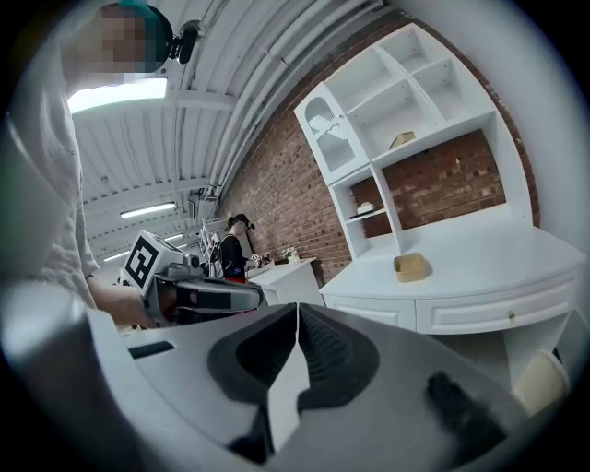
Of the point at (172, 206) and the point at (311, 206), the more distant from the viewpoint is the point at (172, 206).
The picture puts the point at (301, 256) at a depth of 1.7 metres.
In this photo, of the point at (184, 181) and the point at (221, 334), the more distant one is the point at (184, 181).
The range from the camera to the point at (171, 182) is 2.2 metres.
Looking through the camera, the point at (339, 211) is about 0.9 metres away.
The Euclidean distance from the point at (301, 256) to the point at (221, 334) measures 1.6 metres.
